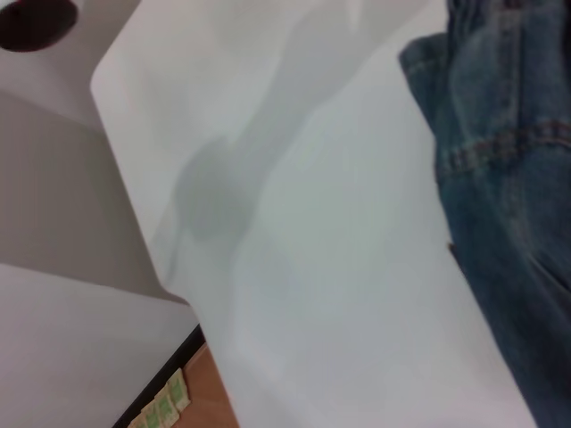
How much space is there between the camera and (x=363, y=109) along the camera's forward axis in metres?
0.373

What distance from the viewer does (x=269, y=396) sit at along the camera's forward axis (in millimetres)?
348

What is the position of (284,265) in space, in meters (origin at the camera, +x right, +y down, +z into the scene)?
(-0.005, 0.035, 0.375)

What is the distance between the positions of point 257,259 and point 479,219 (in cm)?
19.5

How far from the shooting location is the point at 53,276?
1140 millimetres

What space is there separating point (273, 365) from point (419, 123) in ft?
0.593

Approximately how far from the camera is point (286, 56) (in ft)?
1.476

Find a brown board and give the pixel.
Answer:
(201, 392)

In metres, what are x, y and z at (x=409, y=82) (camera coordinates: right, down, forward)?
(0.065, -0.074, 0.300)

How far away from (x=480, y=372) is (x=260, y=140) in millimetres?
250

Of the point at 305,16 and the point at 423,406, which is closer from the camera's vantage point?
the point at 423,406

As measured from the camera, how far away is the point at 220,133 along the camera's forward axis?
0.478 metres

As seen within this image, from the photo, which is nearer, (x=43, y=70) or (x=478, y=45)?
(x=478, y=45)

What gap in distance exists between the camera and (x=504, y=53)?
22.8cm

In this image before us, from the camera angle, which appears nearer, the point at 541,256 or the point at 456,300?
the point at 541,256

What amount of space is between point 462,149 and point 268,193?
7.65 inches

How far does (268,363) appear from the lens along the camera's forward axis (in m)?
0.358

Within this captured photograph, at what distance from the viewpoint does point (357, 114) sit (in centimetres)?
37.5
